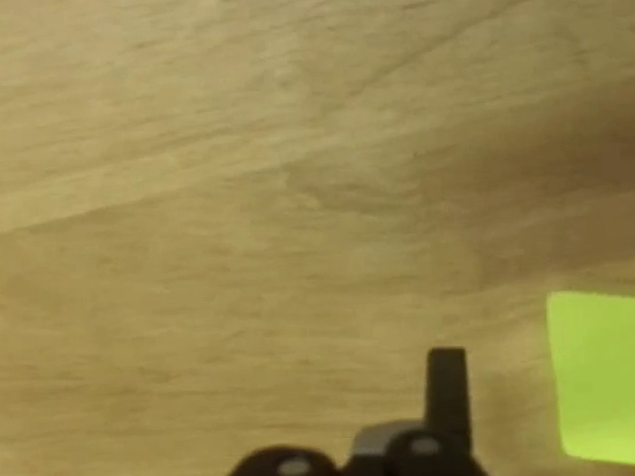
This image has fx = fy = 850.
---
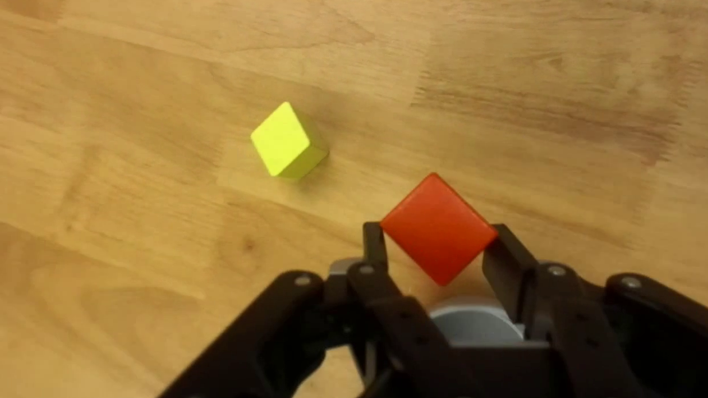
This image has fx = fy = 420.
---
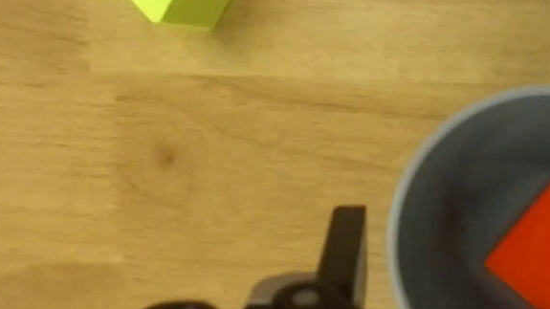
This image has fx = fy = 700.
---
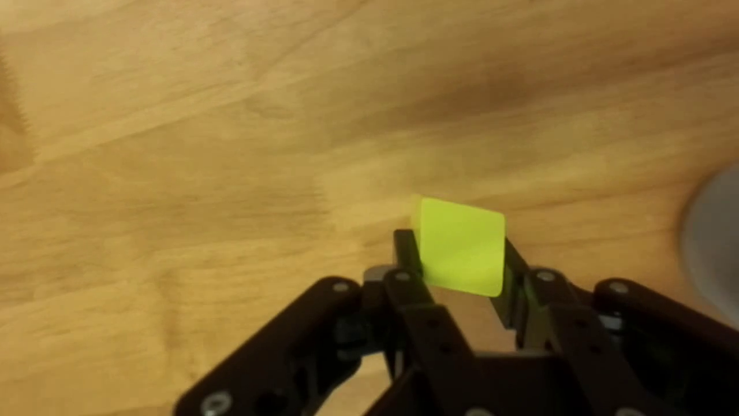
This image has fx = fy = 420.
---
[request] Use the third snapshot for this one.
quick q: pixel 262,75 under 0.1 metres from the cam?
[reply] no
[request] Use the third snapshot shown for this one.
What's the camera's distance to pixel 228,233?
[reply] 0.275 metres
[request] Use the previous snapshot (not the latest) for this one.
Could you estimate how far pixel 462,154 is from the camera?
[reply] 0.205 metres
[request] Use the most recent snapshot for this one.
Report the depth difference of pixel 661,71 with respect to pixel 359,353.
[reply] 0.055 metres
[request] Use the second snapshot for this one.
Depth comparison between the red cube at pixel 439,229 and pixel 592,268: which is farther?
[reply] pixel 592,268
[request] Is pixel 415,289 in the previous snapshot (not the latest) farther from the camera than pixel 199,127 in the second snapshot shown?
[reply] no
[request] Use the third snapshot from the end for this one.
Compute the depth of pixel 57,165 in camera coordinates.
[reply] 0.308 metres
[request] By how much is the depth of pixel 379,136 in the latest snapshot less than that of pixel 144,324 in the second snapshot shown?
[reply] 0.085 metres
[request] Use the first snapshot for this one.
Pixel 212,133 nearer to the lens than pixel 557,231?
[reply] no
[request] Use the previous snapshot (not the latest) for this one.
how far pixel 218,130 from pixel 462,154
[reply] 0.102 metres
